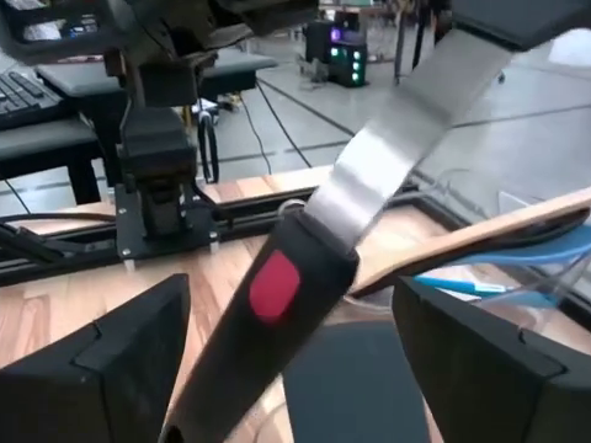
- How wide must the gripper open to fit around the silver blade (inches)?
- 0.7 in
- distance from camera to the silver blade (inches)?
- 4.1 in
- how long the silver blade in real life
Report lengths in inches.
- 2.4 in
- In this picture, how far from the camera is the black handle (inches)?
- 4.5 in
